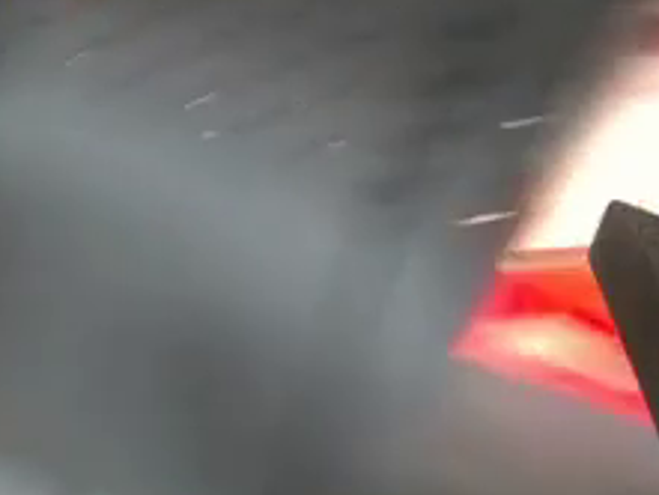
If I drew a straight line from the surface at 439,305 to the surface at 320,210, how long would it be (inches)?
Answer:
roughly 2.3 inches
What's the distance to the surface at 320,210 from the camera position (inches)?
Answer:
I'd estimate 14.8 inches.
What distance separates the surface at 439,305 from the camera (inches)?
Answer:
Close to 14.3 inches.
The surface at 427,49: less than 10 inches from camera?
Answer:
No.
How far off is the surface at 362,246 from whoever took this picture (inches)?
Answer:
Close to 14.8 inches.
